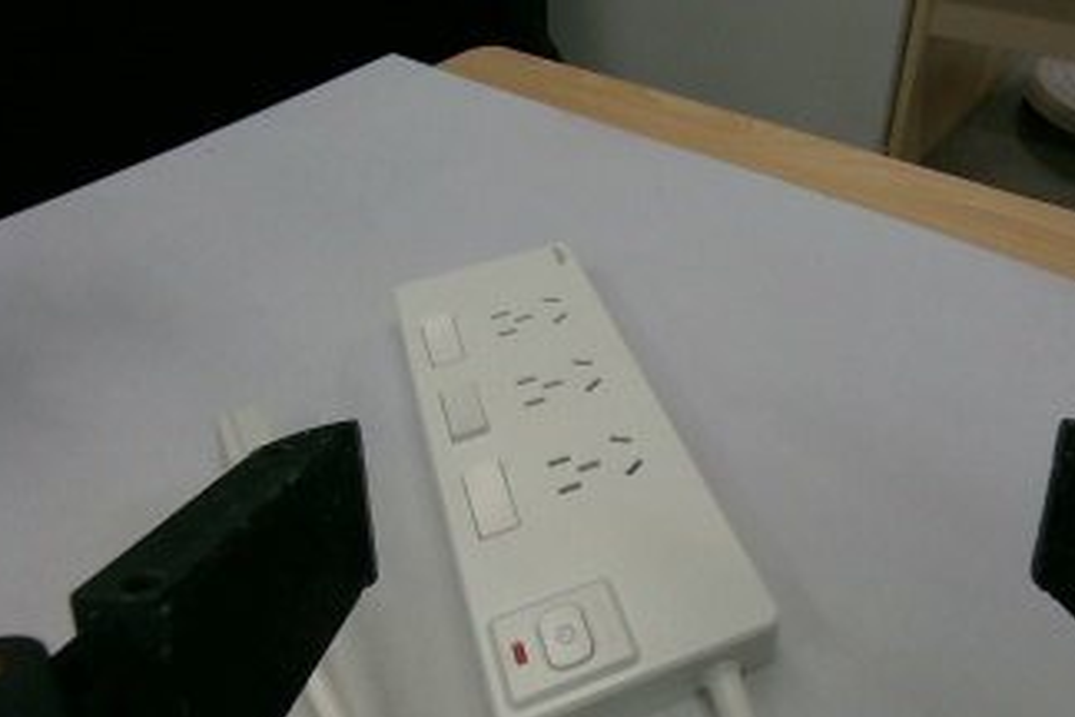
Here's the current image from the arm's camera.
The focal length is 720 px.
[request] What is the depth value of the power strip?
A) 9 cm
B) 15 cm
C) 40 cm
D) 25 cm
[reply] D
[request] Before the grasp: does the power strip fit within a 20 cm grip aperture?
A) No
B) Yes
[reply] B
